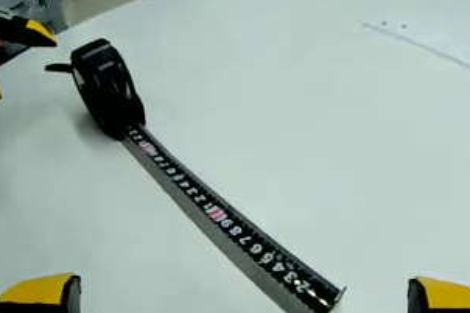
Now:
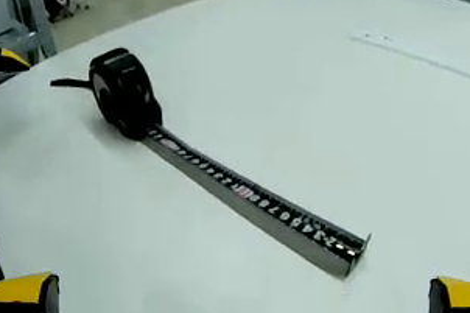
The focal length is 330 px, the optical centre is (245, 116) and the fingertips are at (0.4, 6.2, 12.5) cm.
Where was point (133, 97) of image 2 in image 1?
[109, 95]
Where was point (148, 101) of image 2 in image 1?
[130, 98]
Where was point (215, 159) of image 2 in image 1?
[191, 170]
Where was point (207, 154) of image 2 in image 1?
[184, 163]
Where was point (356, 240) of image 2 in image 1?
[331, 288]
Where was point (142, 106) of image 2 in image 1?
[122, 104]
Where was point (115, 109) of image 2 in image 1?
[95, 106]
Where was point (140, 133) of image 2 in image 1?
[121, 132]
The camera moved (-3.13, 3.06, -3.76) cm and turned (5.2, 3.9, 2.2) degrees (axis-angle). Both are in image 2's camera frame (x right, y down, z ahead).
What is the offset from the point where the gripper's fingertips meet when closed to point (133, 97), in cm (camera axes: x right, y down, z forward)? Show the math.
Same point in image 1: (109, 95)
Lens distortion: small
Without the rotation = (109, 95) rotated by (-5.2, -3.9, -2.2) degrees = (82, 131)
Parallax in x = 82 - 133 = -51 px
Pixels from centre = 82 - 245 = -163 px
Depth = (focal length * move right - pixels from centre * move ahead) / parallax = (330 * (-3.13) - (-163) * (-3.76)) / (-51) = (-1032.9 - 612.88) / (-51) = -1645.78 / (-51) = 32.3 cm
Right of the camera ≈ -11.4 cm
Down from the camera ≈ -1.9 cm
Offset = (right, down, depth) - fingertips = (-11.4, -1.9, 32.3) - (0.4, 6.2, 12.5) = (-11.8, -8.1, 19.8) cm
Would closing now pinch that exact spot? no
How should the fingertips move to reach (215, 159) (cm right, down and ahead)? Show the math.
Same point in image 1: (191, 170)
Lens distortion: small
Without the rotation = (191, 170) rotated by (-5.2, -3.9, -2.2) degrees = (169, 205)
Parallax in x = 169 - 215 = -46 px
Pixels from centre = 169 - 245 = -76 px
Depth = (focal length * move right - pixels from centre * move ahead) / parallax = (330 * (-3.13) - (-76) * (-3.76)) / (-46) = (-1032.9 - 285.76) / (-46) = -1318.66 / (-46) = 28.7 cm
Right of the camera = (x - centre x) * depth / focal length = (215 - 245) * 28.7 / 330 = -2.6 cm
Down from the camera = (y - centre y) * depth / focal length = (159 - 116) * 28.7 / 330 = 3.7 cm
Offset = (right, down, depth) - fingertips = (-2.6, 3.7, 28.7) - (0.4, 6.2, 12.5) = (-3.0, -2.5, 16.2) cm
Would closing now pinch that exact spot? no
